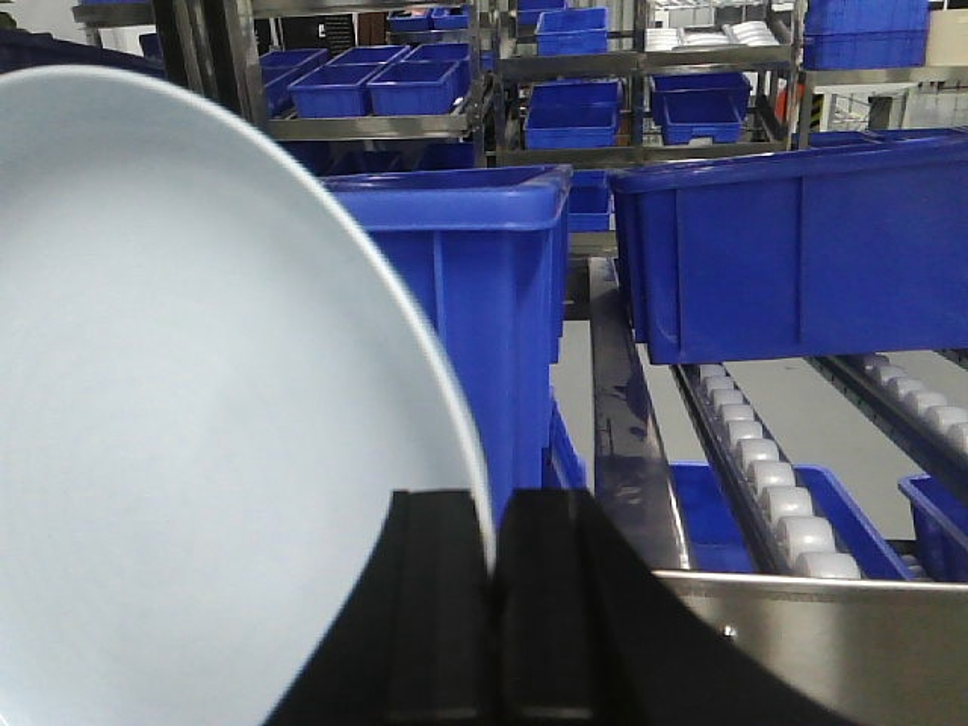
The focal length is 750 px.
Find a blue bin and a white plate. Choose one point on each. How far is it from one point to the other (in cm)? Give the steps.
Blue bin: at (814, 250), depth ≈ 64.4 cm
White plate: at (227, 381), depth ≈ 15.5 cm
Gap across the image ≈ 34.6 cm
Depth gap = 64.4 − 15.5 = 48.9 cm
Distance = √(gap across the image² + depth gap²) = √(34.6² + 48.9²) = 59.9 cm
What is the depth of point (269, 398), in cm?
15.3
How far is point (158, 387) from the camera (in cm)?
15.9
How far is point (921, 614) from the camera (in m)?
0.290
